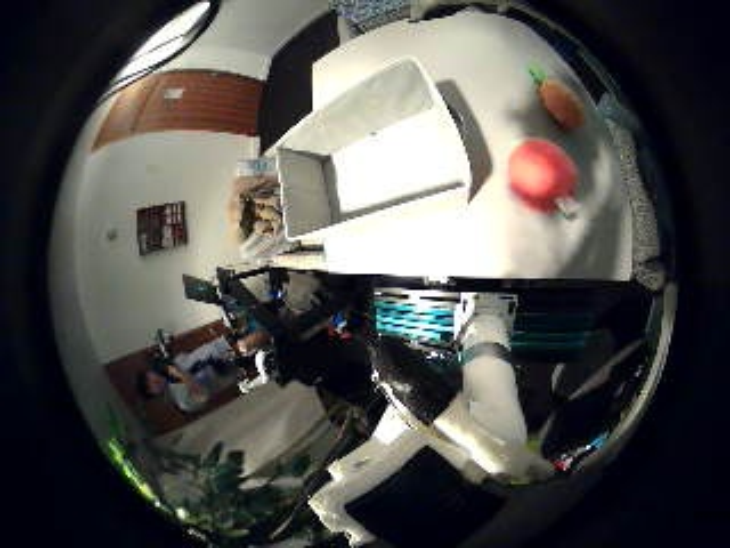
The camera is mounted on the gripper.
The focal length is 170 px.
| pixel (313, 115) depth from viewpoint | 9.4 in |
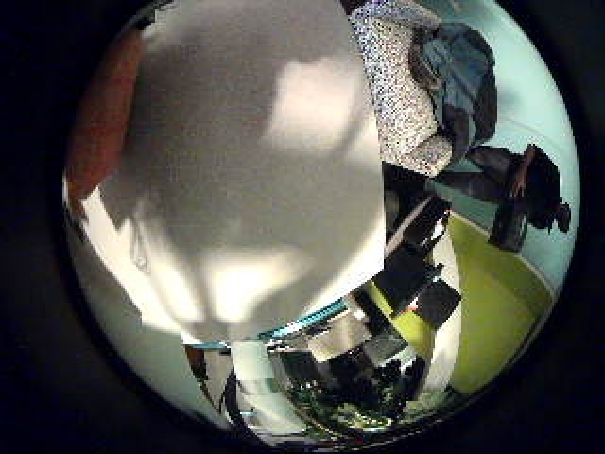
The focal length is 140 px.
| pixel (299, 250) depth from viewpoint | 4.6 in |
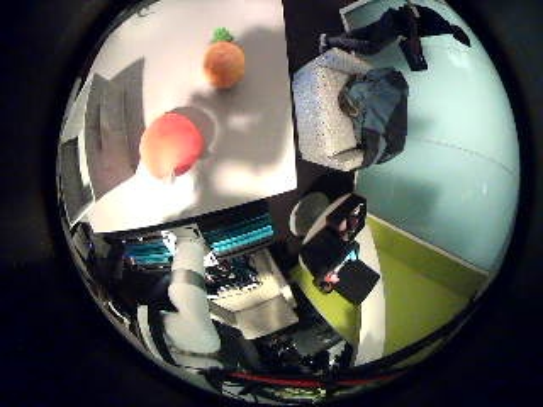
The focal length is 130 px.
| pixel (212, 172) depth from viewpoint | 10.6 in |
